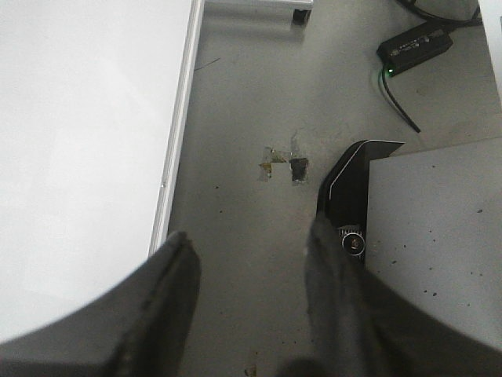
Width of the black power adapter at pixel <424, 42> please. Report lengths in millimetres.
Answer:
99
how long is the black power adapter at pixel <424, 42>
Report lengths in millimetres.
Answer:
194
